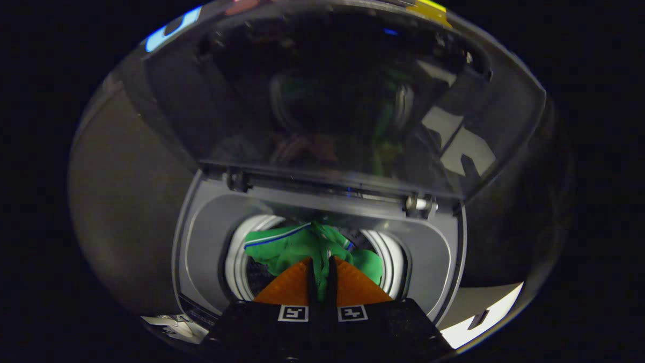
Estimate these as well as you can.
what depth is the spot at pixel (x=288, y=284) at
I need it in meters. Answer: about 0.092 m
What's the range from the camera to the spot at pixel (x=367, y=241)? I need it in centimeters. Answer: about 20.0 cm
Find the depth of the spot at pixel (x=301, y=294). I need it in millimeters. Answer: about 82 mm
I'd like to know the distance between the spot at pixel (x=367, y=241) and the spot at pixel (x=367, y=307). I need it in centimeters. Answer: about 14.1 cm
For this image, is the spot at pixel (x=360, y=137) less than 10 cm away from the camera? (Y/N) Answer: N
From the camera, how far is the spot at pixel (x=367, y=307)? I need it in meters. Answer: about 0.063 m
